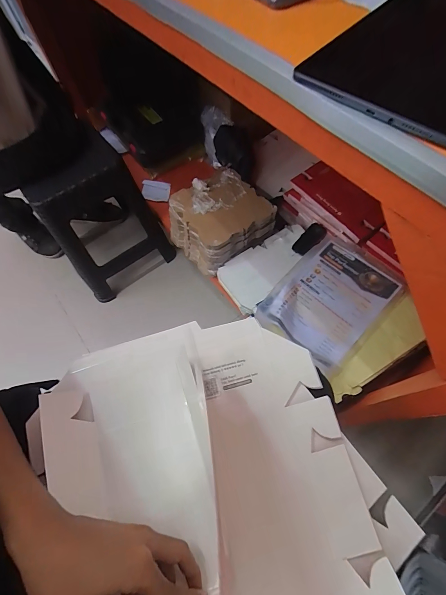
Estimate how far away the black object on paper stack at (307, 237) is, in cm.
90.5
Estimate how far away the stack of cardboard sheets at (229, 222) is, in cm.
94.1
